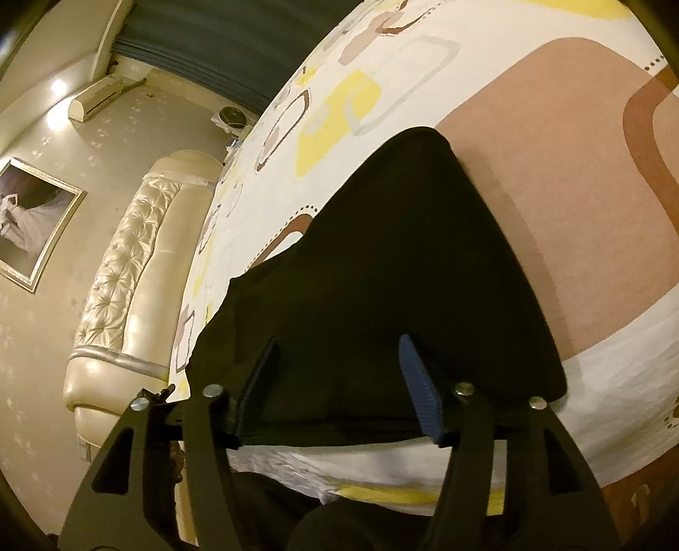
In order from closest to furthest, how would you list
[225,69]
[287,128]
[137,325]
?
1. [287,128]
2. [137,325]
3. [225,69]

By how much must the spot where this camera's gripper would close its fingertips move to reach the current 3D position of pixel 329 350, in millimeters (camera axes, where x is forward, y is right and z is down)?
(26, -8, 10)

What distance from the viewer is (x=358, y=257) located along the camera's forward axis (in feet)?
0.51

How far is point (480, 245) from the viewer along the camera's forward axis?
10.7cm

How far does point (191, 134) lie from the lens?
2069 mm

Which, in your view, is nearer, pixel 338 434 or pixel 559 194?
pixel 559 194

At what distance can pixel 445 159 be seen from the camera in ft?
0.42

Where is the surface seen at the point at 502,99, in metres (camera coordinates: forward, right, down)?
(0.128, 0.113, -0.123)

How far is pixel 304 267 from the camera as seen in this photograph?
0.654ft

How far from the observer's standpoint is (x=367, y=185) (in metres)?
0.16

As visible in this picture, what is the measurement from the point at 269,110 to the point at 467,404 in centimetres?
143.5

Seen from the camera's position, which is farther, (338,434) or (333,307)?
(333,307)

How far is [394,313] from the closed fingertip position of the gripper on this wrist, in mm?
30

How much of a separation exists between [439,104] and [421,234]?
14.1 cm

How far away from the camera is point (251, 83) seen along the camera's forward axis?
86.64 inches

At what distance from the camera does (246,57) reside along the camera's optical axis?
1.93 m

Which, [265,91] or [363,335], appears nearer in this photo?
[363,335]

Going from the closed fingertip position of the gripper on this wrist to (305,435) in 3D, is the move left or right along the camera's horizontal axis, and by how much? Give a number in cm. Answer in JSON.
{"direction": "left", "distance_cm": 2.4}

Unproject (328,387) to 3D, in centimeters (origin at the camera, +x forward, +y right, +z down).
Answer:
(14.4, -0.8, 6.7)

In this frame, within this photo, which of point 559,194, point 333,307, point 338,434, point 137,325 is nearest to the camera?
point 559,194

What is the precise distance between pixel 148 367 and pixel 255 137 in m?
1.14

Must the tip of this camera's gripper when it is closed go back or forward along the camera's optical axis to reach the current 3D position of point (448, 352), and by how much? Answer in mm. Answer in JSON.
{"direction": "back", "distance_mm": 26}

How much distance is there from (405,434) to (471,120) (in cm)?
20.5

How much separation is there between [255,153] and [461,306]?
89.0cm

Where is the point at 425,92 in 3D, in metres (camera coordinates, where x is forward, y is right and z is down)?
(0.196, 0.080, -0.172)

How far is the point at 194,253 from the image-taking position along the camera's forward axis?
128.5 centimetres

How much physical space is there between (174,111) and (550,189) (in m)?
3.32
